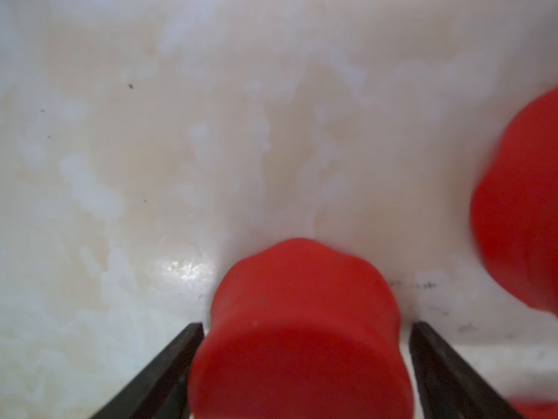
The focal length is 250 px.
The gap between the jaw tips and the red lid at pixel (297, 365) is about 3 centimeters.
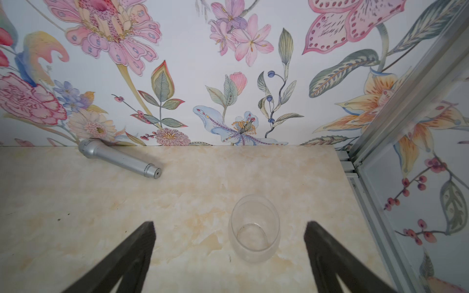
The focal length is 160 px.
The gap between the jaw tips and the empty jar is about 24 centimeters.
